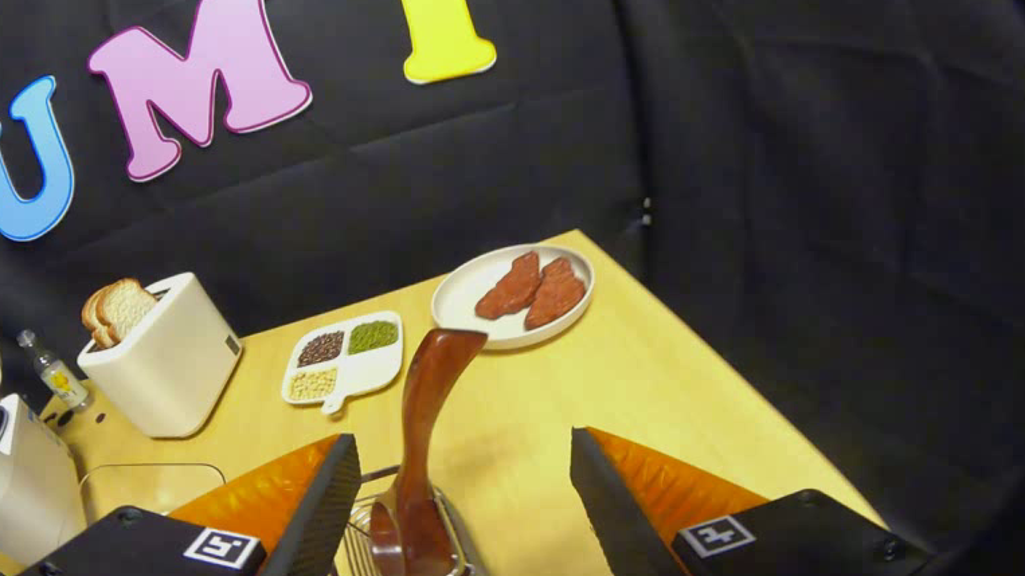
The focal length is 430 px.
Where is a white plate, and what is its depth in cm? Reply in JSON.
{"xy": [457, 296], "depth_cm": 56.1}
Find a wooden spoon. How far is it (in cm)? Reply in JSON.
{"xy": [396, 544], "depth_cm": 16.3}
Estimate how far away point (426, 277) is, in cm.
79.0
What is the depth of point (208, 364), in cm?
49.4
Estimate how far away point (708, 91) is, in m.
0.610
